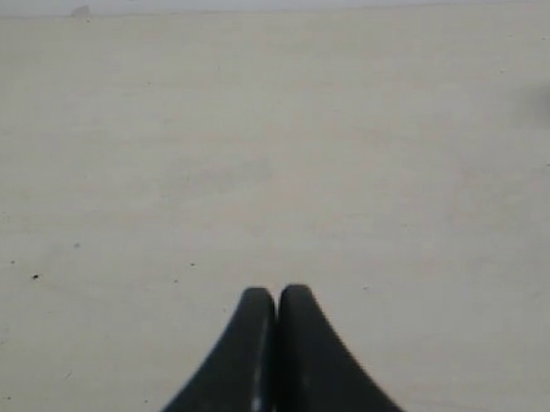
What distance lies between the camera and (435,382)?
30.3 centimetres

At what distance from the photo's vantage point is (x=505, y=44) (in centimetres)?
58.1

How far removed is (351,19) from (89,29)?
0.279 meters

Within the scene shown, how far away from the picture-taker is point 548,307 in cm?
33.4

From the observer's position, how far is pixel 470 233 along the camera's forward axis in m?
0.381

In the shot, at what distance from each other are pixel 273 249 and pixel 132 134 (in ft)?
0.580

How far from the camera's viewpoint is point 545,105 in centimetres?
49.2

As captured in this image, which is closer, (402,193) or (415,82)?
(402,193)

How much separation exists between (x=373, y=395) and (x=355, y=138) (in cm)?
39.7

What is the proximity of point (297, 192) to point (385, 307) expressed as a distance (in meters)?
0.112

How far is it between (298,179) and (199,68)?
199 millimetres

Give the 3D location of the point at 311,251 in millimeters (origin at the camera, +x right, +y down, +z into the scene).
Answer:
(22, 27, 375)

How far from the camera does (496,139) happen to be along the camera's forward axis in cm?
45.9

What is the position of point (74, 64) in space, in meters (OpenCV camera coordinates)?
(-0.191, -0.135, 0.586)

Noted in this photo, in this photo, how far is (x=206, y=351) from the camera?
0.321 metres

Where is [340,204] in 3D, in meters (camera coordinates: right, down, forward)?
(0.043, -0.001, 0.407)

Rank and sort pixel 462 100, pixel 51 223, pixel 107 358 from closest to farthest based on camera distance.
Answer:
pixel 107 358
pixel 51 223
pixel 462 100

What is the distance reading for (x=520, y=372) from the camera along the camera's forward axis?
30.5cm

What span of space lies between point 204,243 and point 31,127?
21.2 centimetres

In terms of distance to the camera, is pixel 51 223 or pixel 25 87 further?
pixel 25 87

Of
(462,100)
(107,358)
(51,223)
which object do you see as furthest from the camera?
(462,100)

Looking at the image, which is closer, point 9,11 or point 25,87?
point 25,87

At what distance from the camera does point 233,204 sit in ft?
1.354
